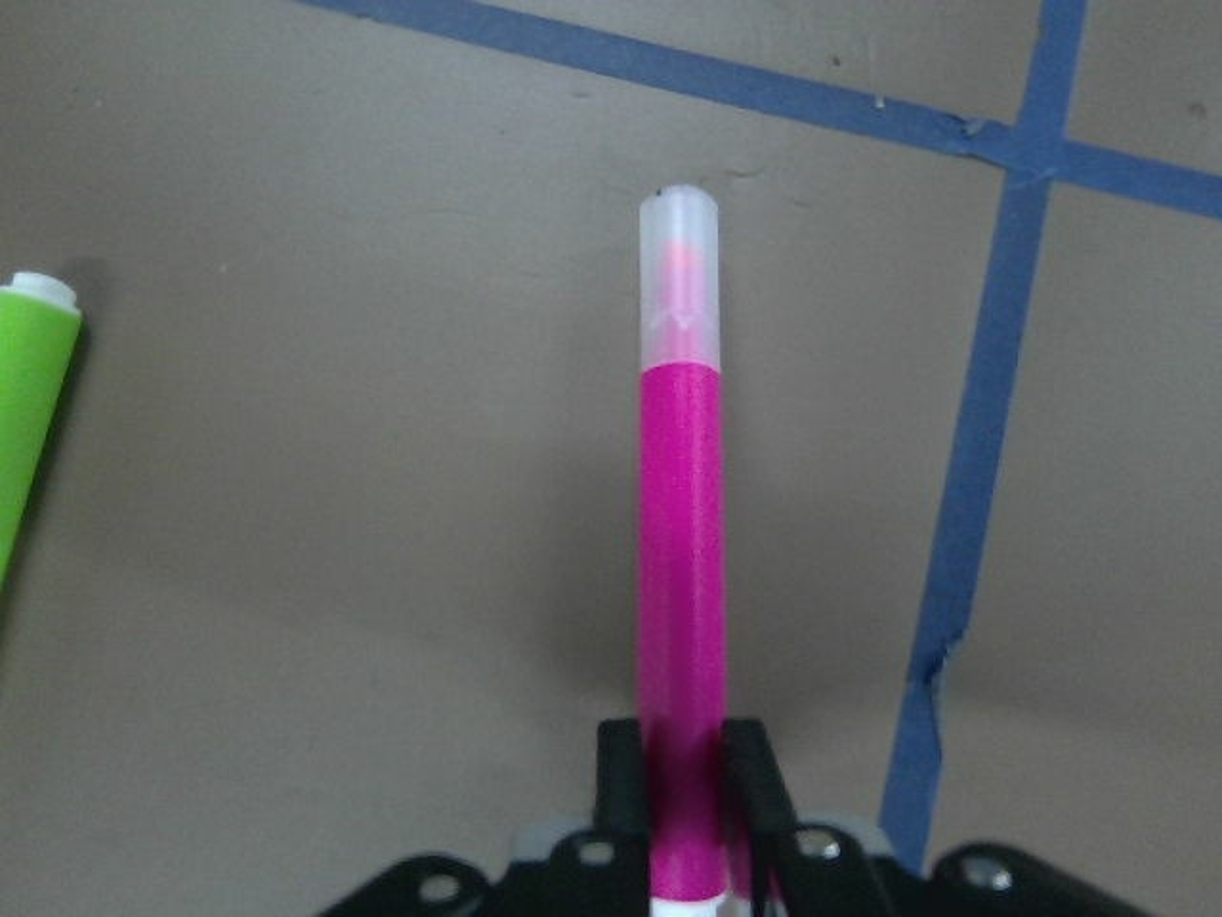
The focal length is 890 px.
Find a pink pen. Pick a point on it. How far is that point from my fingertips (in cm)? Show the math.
Where the fingertips would meet: at (680, 778), depth ~ 16.0 cm
Pink pen: at (680, 686), depth ~ 15.0 cm
Forward = object depth - fingertip depth = 15.0 - 16.0 = -1.0 cm
Right of the fingertips ~ -0.1 cm
Down from the fingertips ~ -1.9 cm
Distance = sqrt(forward**2 + right**2 + down**2) = sqrt((-1.0)**2 + (-0.1)**2 + (-1.9)**2) = 2.1 cm
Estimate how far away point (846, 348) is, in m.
0.184
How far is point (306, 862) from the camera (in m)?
0.169
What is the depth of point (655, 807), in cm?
12.7
